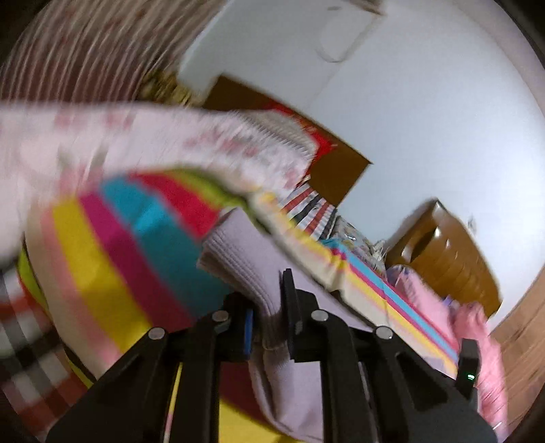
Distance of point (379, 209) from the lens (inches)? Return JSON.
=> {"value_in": 58.9}
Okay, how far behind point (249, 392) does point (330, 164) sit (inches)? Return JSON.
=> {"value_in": 52.1}
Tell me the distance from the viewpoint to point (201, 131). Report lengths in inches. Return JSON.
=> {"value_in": 40.2}
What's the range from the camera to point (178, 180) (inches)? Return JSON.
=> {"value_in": 13.2}
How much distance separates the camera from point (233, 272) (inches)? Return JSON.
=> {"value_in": 3.5}
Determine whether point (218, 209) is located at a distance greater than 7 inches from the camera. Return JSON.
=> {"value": true}
